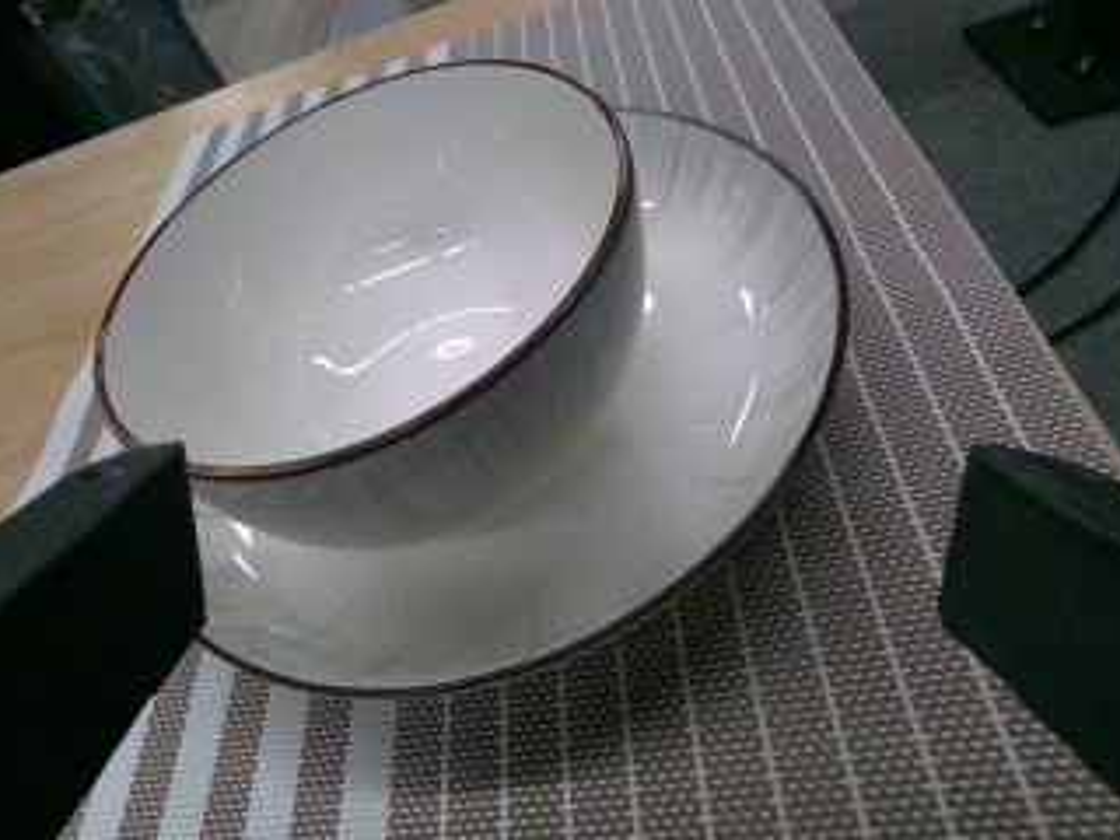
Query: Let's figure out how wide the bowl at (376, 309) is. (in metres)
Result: Close to 0.10 metres.
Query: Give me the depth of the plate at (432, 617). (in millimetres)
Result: The depth is 170 millimetres.
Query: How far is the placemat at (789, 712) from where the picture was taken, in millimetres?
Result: About 142 millimetres.
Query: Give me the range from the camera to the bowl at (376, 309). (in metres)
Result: 0.20 metres.
